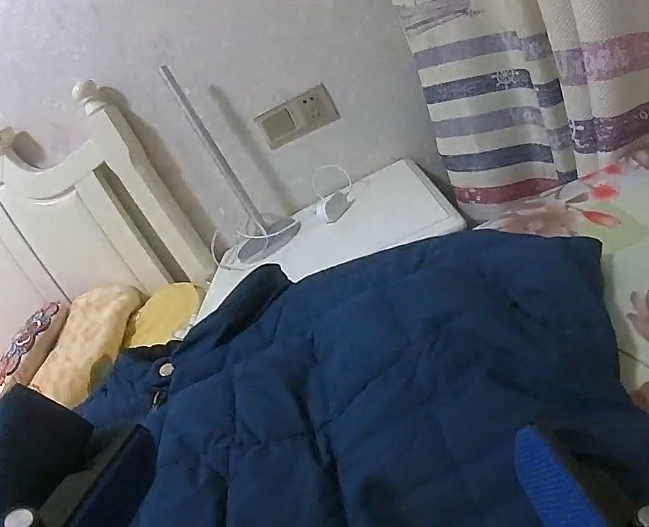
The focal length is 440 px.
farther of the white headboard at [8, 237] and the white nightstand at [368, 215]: The white headboard.
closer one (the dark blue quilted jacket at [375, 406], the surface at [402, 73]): The dark blue quilted jacket at [375, 406].
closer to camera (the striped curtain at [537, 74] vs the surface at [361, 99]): The striped curtain at [537, 74].
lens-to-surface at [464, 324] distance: 7.2 inches.
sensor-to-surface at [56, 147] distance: 35.5 inches.
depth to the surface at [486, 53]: 22.1 inches.
